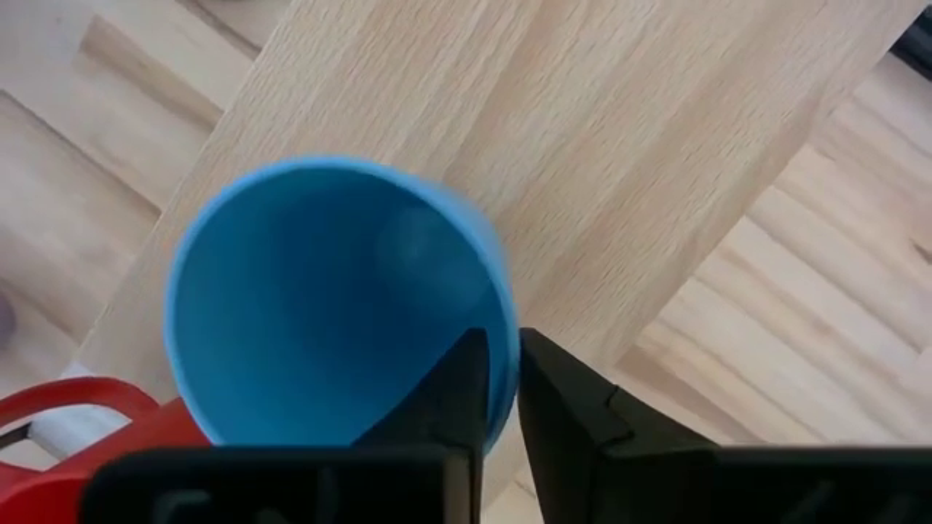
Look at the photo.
Input: The light-blue cup: left or right of the hand?
Output: left
Input: What's the forward offset of the light-blue cup from the fingertips along the tool axis? Measure in inches. A rough figure will do. Say it as you would aloud.
Output: two inches
